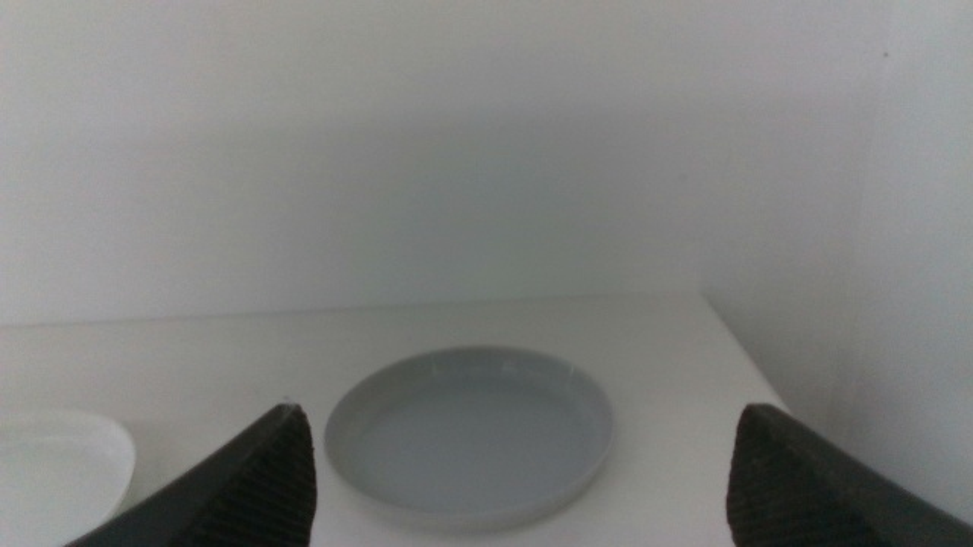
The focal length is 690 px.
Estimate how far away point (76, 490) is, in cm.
43.3
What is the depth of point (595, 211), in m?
0.640
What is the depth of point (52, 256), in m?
0.645
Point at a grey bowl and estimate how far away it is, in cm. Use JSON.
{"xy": [467, 433], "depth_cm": 47.0}
